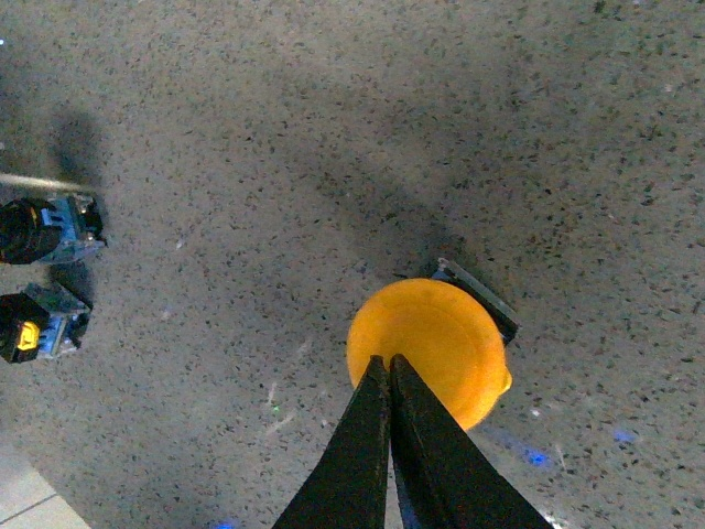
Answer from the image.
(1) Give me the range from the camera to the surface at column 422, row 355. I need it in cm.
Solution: 10.2
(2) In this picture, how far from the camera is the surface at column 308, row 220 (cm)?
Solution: 19.3
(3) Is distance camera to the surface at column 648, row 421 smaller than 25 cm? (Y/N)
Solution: Y
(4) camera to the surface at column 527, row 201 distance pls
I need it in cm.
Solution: 15.6
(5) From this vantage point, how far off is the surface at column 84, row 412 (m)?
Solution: 0.264
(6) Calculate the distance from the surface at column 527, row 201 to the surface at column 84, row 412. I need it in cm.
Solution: 27.4
